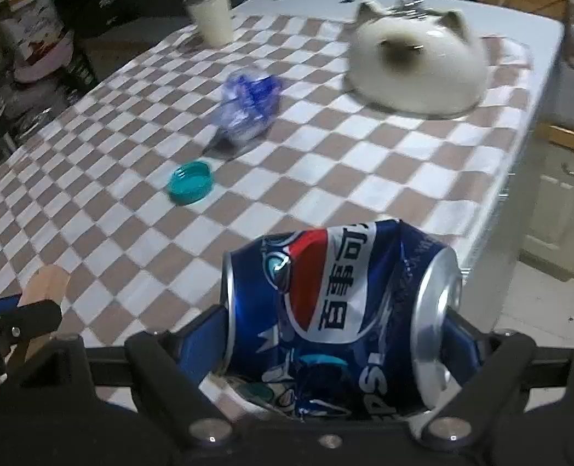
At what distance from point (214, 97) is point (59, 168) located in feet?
0.861

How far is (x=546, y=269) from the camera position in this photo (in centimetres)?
102.9

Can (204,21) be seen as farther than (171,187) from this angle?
Yes

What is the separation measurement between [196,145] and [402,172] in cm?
25.4

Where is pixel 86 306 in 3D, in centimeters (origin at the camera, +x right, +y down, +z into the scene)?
(-20.0, 7.4, 36.5)

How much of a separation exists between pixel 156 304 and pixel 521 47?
0.522 meters

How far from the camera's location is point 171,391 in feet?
0.226

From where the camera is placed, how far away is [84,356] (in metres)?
0.078

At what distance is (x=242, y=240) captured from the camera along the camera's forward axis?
14.72 inches

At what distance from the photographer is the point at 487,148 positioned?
0.368m

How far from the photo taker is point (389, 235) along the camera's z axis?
122 millimetres

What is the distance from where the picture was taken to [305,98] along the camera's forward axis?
503 millimetres

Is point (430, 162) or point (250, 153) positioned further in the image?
point (250, 153)

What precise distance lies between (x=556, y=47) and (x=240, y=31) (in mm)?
566

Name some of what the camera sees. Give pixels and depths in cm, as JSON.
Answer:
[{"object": "dented can", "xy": [342, 314], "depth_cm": 11.8}]

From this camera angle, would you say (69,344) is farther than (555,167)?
No

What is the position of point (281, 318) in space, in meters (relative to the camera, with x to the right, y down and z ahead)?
(-0.002, 0.026, 0.121)

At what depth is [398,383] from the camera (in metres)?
0.107
